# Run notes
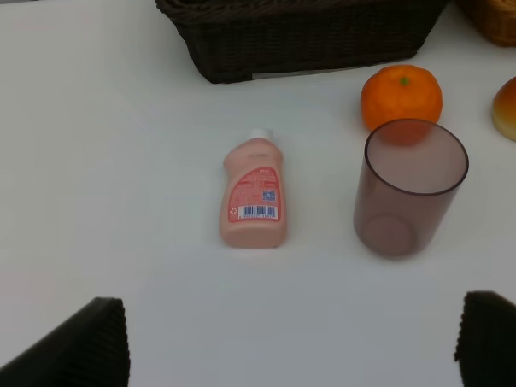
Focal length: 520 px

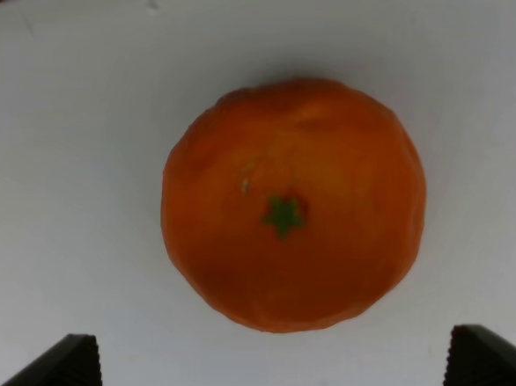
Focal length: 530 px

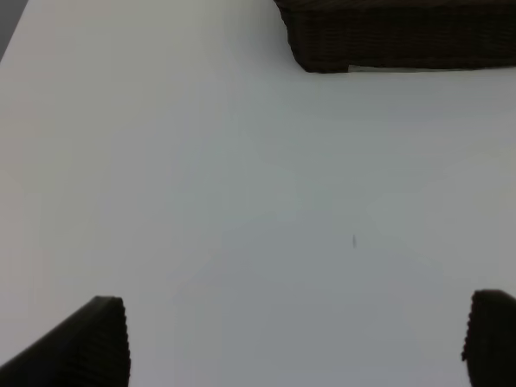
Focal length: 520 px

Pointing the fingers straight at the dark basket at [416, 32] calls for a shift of 0.127 meters to the right and 0.011 meters up.
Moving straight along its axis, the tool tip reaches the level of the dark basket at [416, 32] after 0.413 meters.
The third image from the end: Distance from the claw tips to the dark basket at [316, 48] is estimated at 0.426 meters.
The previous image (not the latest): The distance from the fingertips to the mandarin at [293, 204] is 0.034 meters.
